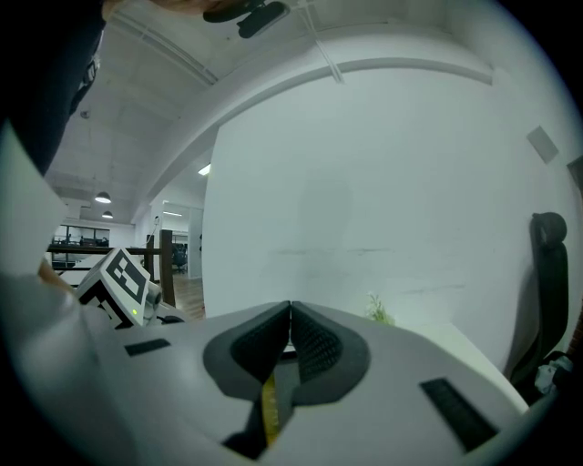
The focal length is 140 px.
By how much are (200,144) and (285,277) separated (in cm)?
162.6

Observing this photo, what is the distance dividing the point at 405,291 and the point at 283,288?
1.599 ft

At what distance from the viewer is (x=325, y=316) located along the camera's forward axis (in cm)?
8.0

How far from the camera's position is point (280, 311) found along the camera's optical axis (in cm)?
9.4

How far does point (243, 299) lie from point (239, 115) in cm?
134.8

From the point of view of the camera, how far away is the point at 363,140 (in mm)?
487

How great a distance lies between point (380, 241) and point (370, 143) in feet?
1.353

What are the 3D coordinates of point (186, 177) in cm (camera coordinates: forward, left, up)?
(329.6, 315.4, 165.2)

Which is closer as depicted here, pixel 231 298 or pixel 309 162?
pixel 309 162

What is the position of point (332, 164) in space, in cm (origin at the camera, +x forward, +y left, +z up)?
(53.8, -17.0, 29.3)

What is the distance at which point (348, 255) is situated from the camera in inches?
19.24

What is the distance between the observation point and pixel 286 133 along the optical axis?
65.1 centimetres

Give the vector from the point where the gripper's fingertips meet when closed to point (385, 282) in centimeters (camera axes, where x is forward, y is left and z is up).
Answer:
(31.6, -33.9, -12.6)

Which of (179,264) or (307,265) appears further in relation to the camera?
(179,264)

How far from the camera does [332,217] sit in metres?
0.524

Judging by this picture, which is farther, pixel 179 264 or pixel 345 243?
pixel 179 264

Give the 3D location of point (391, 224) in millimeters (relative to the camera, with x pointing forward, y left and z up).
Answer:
(433, -354, 30)

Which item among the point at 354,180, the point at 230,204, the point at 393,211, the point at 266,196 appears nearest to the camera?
the point at 393,211

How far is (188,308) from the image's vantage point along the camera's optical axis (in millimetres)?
2192

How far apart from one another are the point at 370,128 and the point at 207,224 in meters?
1.094

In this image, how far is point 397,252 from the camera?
1.364 feet

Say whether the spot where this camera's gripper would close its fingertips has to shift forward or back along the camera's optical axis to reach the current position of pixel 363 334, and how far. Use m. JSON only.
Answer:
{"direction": "back", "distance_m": 0.050}

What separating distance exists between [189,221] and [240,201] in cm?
437.3

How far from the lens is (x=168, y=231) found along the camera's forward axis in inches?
57.83

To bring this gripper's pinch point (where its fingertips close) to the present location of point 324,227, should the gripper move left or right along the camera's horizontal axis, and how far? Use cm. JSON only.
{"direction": "right", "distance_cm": 13.3}

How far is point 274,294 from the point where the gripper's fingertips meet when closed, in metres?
0.553

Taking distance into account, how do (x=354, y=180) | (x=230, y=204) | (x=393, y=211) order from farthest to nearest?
(x=230, y=204) → (x=354, y=180) → (x=393, y=211)
